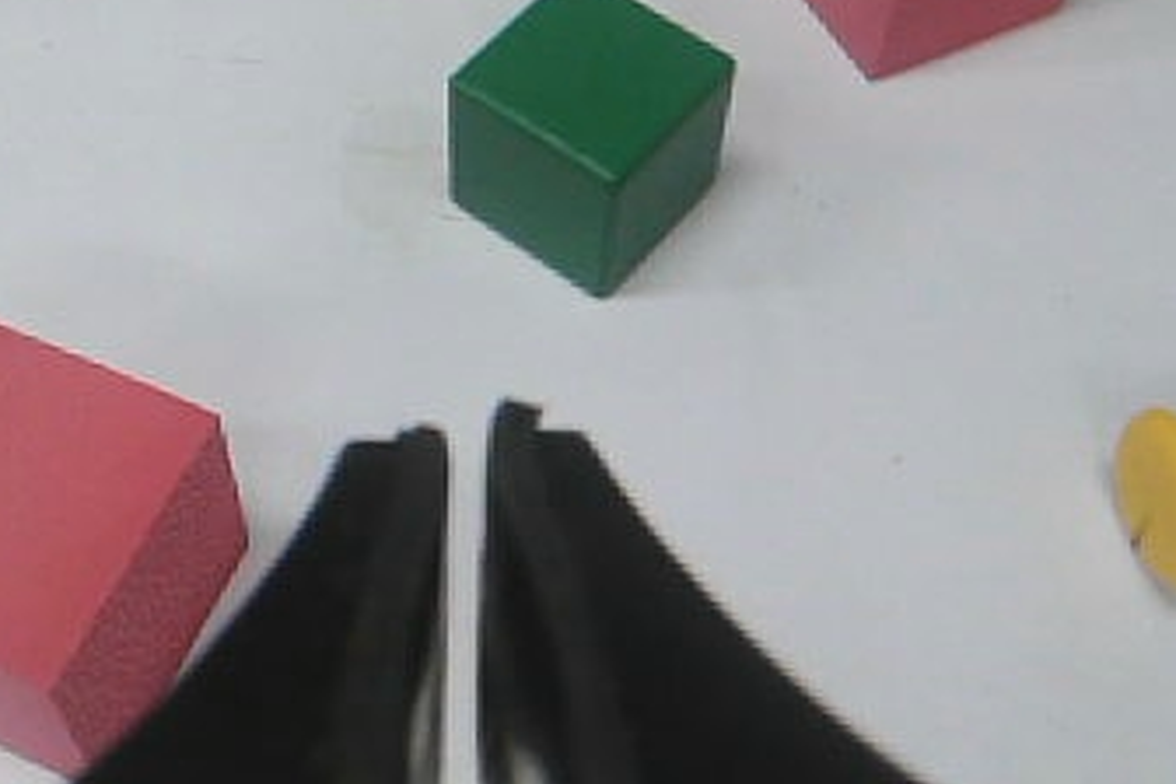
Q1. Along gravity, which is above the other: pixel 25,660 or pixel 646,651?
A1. Pixel 646,651

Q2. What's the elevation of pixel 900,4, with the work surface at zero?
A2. 3.1 cm

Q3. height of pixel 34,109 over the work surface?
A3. 0.0 cm

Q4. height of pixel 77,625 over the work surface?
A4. 6.0 cm

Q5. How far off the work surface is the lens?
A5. 35.4 cm

